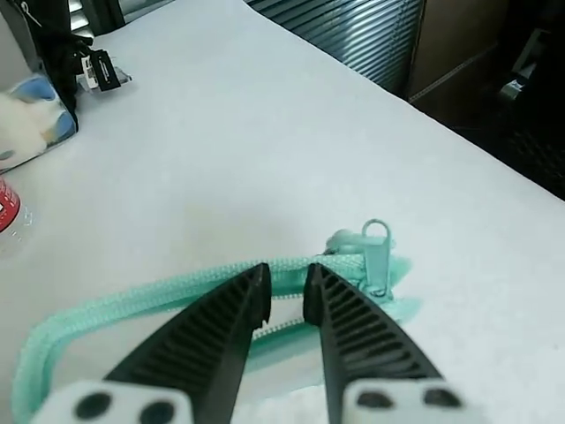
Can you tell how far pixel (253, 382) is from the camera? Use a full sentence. As far as I can tell, pixel (253, 382) is 29.8 centimeters from the camera.
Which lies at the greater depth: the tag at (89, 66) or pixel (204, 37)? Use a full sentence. As for the tag at (89, 66) and pixel (204, 37), the farther away is pixel (204, 37).
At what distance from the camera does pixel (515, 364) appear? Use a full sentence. From where the picture was taken, pixel (515, 364) is about 32.4 centimeters away.
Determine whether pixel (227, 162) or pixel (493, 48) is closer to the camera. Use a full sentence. Measured from the camera, the closer of pixel (227, 162) and pixel (493, 48) is pixel (227, 162).
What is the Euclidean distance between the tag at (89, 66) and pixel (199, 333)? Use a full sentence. The segment joining the tag at (89, 66) and pixel (199, 333) has a length of 36.8 centimeters.
